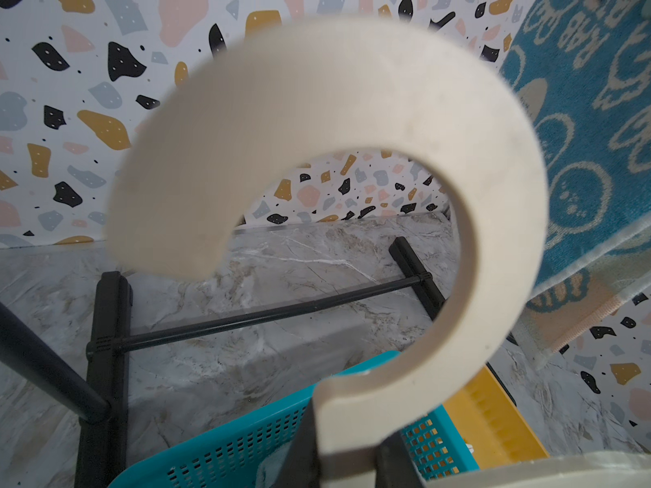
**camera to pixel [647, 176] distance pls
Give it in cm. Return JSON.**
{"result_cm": 16.0}

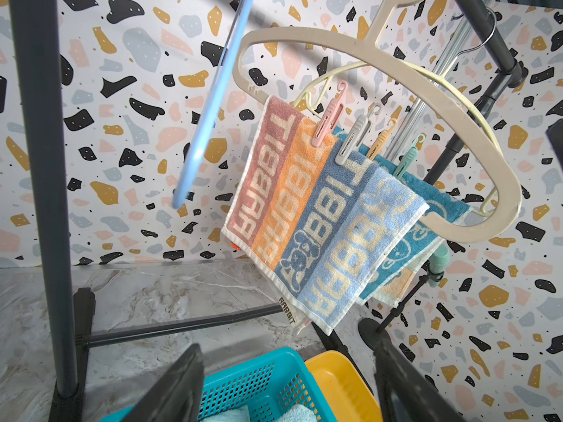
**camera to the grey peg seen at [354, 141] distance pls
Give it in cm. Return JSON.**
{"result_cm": 27.5}

